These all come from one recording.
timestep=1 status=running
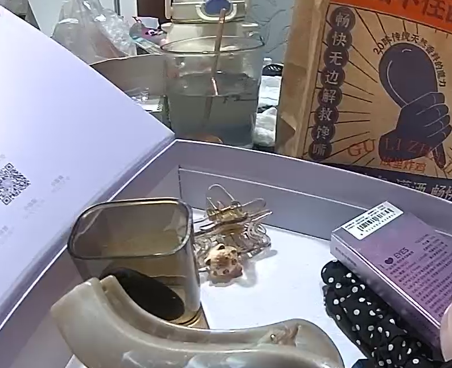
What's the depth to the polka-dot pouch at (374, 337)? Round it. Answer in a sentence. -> The polka-dot pouch at (374, 337) has a depth from the camera of 15 centimeters.
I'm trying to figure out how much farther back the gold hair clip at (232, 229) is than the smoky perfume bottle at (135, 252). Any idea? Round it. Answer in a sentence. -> The extra depth of the gold hair clip at (232, 229) over the smoky perfume bottle at (135, 252) is 11 centimeters.
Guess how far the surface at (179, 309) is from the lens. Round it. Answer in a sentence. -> The camera is separated from the surface at (179, 309) by 11 centimeters.
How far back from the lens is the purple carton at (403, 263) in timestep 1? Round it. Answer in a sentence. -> Relative to the camera, the purple carton at (403, 263) in timestep 1 sits at a depth of 15 centimeters.
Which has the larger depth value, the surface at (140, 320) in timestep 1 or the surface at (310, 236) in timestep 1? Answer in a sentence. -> When the surface at (140, 320) in timestep 1 and the surface at (310, 236) in timestep 1 are compared by camera distance, the farther is the surface at (310, 236) in timestep 1.
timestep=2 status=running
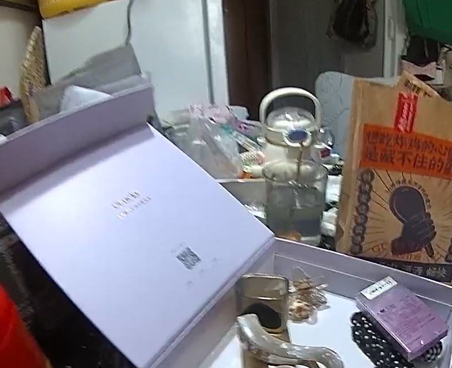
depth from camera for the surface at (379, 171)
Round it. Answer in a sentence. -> The surface at (379, 171) has a depth from the camera of 32 centimeters.
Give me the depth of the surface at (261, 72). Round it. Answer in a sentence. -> The surface at (261, 72) has a depth from the camera of 383 centimeters.
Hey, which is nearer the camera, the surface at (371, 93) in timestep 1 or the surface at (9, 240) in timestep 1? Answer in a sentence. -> Depth-wise, of the surface at (371, 93) in timestep 1 and the surface at (9, 240) in timestep 1, the nearer is the surface at (9, 240) in timestep 1.
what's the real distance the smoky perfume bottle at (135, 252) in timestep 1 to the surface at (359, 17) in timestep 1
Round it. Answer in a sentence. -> The estimated distance from the surface at (359, 17) in timestep 1 to the smoky perfume bottle at (135, 252) in timestep 1 is 17 centimeters.
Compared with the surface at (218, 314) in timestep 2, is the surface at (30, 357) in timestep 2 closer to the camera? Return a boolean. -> true
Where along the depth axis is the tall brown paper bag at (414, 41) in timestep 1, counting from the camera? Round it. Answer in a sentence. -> The tall brown paper bag at (414, 41) in timestep 1 appears at a camera distance of 18 centimeters.
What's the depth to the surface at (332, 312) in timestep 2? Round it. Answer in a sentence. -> The distance between the camera and the surface at (332, 312) in timestep 2 comes out to 35 centimeters.
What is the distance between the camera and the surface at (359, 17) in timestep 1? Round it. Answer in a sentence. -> The depth at the surface at (359, 17) in timestep 1 is 17 centimeters.
